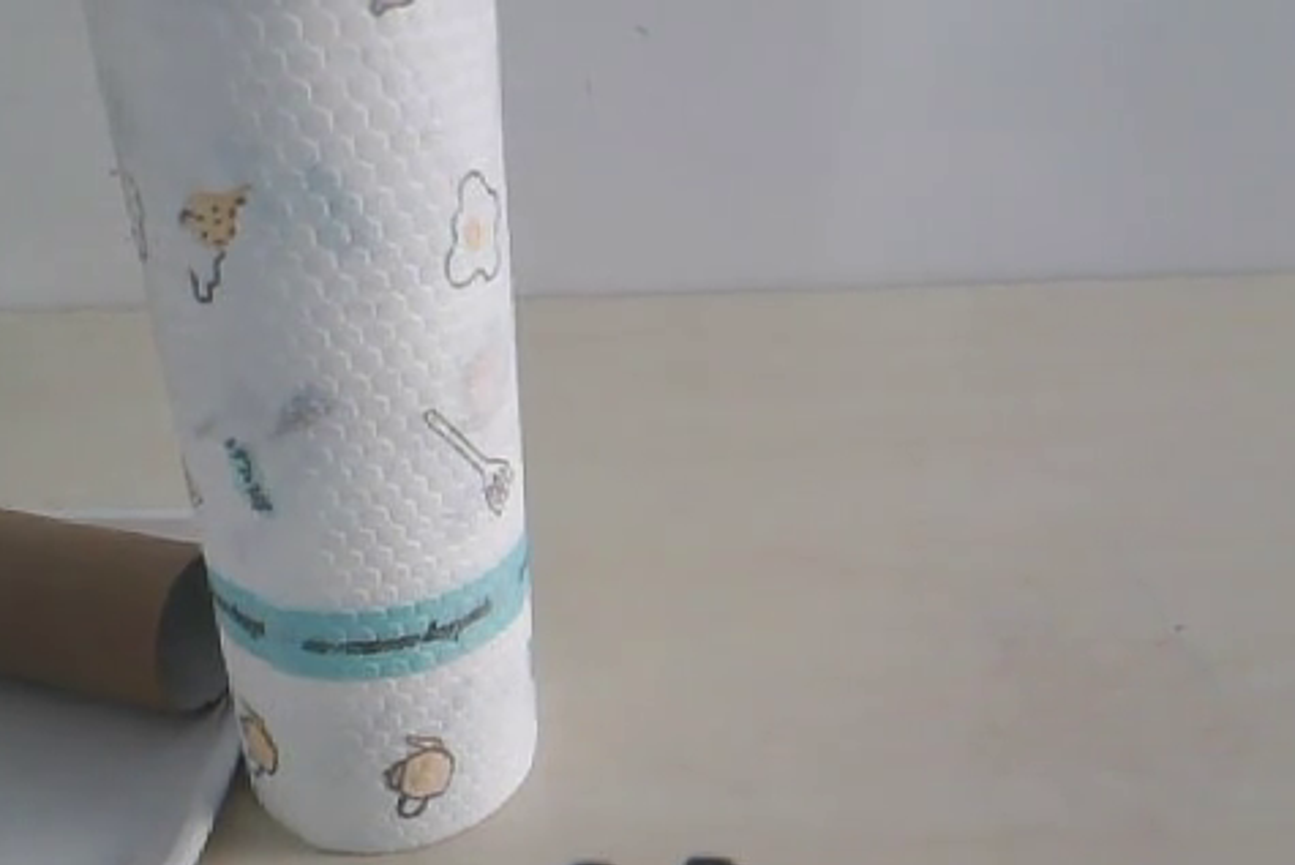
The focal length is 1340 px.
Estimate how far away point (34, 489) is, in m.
0.54
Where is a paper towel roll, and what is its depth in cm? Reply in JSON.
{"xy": [303, 143], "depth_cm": 26.3}
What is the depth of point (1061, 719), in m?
0.41
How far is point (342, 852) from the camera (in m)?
0.37
